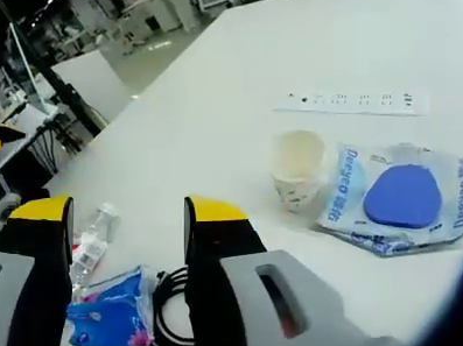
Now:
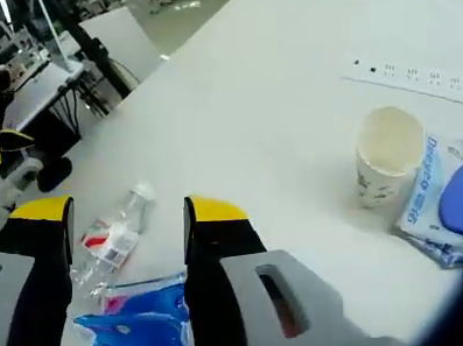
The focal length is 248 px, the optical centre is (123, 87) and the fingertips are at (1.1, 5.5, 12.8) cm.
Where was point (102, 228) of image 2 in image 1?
[75, 237]
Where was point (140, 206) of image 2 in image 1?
[106, 221]
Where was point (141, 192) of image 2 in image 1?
[107, 210]
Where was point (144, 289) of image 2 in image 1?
[111, 284]
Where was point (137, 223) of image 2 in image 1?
[104, 234]
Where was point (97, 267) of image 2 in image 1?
[73, 269]
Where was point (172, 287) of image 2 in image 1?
[131, 278]
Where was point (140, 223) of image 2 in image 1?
[107, 234]
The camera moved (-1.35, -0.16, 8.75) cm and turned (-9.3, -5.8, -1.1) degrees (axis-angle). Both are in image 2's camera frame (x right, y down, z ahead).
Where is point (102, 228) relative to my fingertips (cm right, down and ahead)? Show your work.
Same point in image 1: (75, 237)
Lens distortion: too large to triangulate
Depth: about 25.6 cm
Right of the camera: about -2.5 cm
Down from the camera: about 16.7 cm
Offset = (right, down, depth) - fingertips = (-2.5, 16.7, 25.6) - (1.1, 5.5, 12.8) = (-3.6, 11.2, 12.8) cm
Would closing now pinch that exact spot? no
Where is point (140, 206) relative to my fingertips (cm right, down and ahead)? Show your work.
Same point in image 1: (106, 221)
Lens distortion: too large to triangulate
Depth: about 28.2 cm
Right of the camera: about 2.1 cm
Down from the camera: about 14.9 cm
Offset = (right, down, depth) - fingertips = (2.1, 14.9, 28.2) - (1.1, 5.5, 12.8) = (1.0, 9.4, 15.4) cm
Would closing now pinch that exact spot? no
